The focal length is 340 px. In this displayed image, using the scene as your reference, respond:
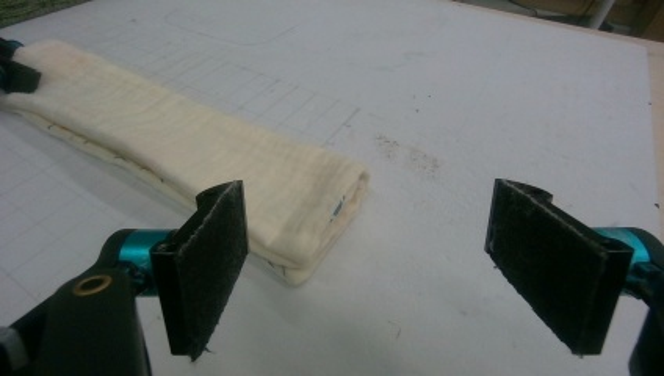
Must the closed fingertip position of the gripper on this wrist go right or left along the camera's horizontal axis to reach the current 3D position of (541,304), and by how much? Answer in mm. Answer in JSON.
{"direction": "right", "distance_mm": 40}

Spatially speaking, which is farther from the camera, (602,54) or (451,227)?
(602,54)

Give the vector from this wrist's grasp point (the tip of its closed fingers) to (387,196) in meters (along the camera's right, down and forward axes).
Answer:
(0.025, -0.004, 0.089)

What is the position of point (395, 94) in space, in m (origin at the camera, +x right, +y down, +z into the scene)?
(0.052, -0.076, 0.274)

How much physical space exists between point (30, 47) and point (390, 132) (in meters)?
0.293

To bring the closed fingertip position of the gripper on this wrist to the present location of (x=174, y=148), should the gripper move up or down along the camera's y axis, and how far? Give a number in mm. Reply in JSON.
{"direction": "up", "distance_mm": 32}

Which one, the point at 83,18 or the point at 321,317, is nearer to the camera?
the point at 321,317

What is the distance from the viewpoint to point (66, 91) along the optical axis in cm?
24.3

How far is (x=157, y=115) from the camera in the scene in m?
0.220

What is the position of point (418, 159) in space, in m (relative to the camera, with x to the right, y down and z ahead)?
(0.058, -0.020, 0.223)

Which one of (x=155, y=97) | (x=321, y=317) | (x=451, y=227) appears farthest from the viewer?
(x=155, y=97)

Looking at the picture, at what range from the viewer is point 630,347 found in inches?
5.77

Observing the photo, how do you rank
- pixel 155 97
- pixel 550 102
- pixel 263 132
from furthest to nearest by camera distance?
1. pixel 550 102
2. pixel 155 97
3. pixel 263 132

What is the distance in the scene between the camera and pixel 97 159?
0.723 ft

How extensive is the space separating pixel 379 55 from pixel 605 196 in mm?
212

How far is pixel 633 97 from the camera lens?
27.5cm

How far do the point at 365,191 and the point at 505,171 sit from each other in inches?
3.66

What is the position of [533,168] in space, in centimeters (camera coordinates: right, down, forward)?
(13.1, -1.3, 21.9)

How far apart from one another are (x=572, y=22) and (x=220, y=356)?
7.830ft

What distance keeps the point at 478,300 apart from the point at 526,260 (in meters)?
0.085

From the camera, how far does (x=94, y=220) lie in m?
0.187

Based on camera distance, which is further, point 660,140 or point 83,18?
point 83,18

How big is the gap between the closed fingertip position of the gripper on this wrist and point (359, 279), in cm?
6.4

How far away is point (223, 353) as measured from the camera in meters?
0.141

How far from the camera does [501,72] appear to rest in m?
0.300

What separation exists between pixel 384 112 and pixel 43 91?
24.9 centimetres

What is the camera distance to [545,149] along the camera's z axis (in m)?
0.231
